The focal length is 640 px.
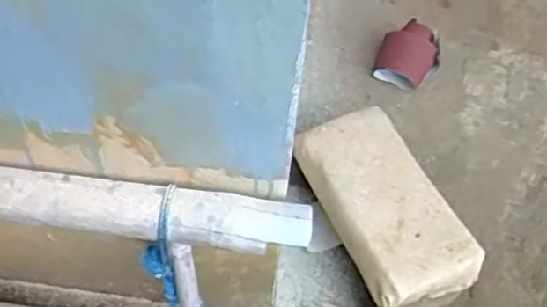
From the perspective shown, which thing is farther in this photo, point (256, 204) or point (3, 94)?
point (256, 204)

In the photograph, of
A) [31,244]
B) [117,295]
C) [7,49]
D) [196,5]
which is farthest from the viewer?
[117,295]

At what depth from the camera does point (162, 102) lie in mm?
637

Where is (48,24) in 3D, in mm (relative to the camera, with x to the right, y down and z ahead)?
(-199, -115, 549)

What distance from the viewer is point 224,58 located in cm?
56.9

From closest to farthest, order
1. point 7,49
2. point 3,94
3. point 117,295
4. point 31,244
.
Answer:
point 7,49 < point 3,94 < point 31,244 < point 117,295

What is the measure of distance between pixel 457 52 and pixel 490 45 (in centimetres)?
8.2

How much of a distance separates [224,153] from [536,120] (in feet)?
2.886

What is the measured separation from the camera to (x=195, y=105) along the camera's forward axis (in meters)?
0.634

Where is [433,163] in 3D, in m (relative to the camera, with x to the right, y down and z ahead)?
(0.313, 0.019, 1.291)

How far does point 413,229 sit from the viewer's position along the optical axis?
3.362 ft

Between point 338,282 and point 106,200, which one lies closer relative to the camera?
point 106,200

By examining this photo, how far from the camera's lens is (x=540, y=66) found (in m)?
1.416

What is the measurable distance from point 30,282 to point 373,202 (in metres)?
0.635

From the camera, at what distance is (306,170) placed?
1.111 metres

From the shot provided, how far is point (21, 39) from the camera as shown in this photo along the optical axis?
0.571 metres

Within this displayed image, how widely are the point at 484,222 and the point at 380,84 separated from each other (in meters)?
0.356

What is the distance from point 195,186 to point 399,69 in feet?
2.269

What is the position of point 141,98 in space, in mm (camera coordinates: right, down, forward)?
(-134, -55, 636)

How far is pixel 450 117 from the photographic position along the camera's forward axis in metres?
1.350

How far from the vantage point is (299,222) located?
0.733 meters

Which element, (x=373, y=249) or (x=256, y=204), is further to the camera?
(x=373, y=249)

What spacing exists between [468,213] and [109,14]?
0.899 metres
